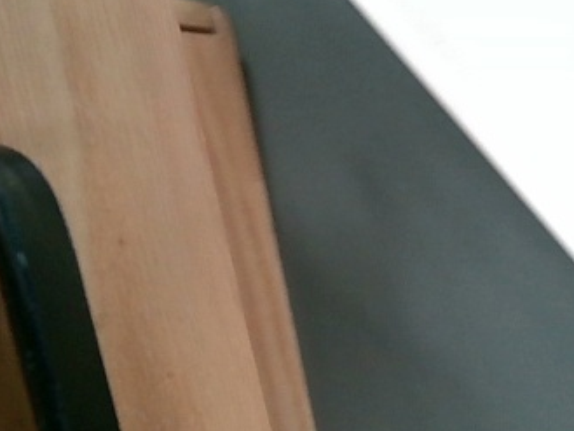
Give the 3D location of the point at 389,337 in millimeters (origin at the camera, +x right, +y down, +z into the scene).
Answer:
(61, 72, 391)

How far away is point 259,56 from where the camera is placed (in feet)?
1.31

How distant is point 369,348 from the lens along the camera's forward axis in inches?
15.71

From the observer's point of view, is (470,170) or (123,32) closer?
(123,32)

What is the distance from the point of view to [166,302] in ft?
0.65

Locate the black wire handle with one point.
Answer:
[46,351]

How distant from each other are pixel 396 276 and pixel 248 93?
0.459ft

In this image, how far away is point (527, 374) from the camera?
1.165 ft

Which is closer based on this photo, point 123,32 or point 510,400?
point 123,32

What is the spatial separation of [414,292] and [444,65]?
12.7cm

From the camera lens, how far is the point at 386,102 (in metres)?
0.37

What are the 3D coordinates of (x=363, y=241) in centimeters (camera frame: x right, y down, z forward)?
(4.5, 1.5, 38.8)

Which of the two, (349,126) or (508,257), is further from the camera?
(349,126)

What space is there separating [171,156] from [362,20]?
192 millimetres

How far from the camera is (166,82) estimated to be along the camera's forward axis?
0.712 ft

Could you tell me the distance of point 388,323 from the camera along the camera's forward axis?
0.39 m

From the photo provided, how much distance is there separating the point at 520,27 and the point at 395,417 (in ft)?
0.77

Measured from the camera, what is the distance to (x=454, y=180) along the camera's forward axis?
1.168 feet
